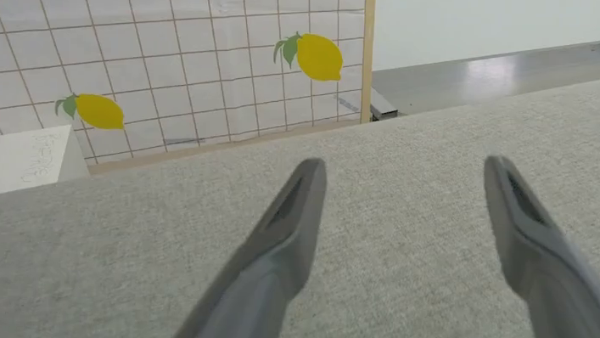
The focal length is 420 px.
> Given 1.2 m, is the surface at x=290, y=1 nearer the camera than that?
yep
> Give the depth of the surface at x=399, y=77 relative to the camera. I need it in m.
1.039 m
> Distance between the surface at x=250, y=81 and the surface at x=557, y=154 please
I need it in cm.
57.5 cm
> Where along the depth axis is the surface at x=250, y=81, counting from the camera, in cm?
71.1 cm
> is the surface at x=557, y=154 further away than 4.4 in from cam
yep
